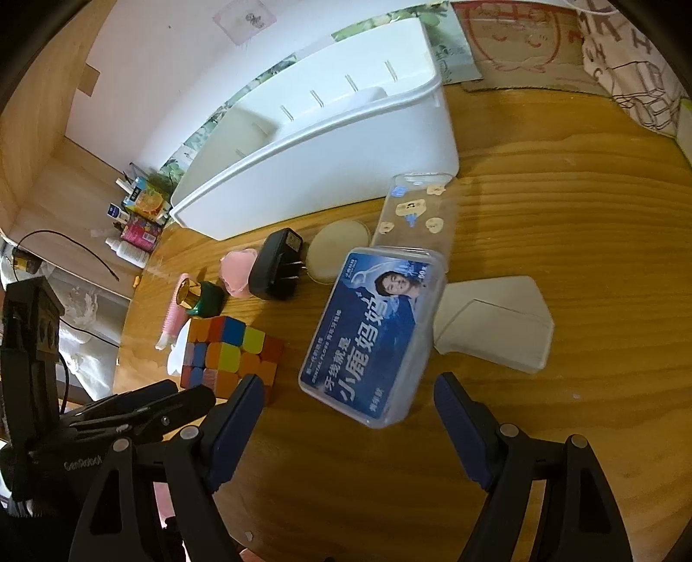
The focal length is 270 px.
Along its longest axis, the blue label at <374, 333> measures 7.8 cm.
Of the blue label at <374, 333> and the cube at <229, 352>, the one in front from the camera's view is the blue label.
